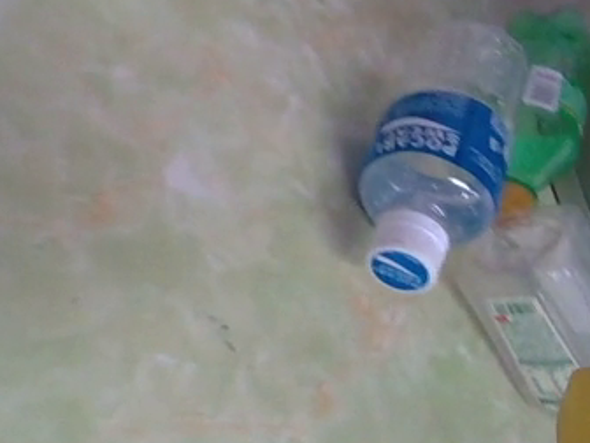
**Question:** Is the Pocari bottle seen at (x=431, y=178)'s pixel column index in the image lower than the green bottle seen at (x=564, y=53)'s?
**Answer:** Yes.

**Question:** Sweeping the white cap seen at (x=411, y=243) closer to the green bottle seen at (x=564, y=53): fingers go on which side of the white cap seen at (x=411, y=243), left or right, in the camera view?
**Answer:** Left.

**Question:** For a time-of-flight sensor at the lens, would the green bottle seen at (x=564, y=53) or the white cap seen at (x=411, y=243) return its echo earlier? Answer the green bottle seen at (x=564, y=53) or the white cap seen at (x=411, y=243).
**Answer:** The white cap.

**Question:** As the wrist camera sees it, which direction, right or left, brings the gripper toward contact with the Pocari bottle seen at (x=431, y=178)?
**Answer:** Right.

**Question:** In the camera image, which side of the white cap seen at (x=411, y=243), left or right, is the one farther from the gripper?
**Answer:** Right.

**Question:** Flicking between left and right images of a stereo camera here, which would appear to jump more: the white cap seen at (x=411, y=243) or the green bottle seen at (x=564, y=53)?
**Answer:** The white cap.

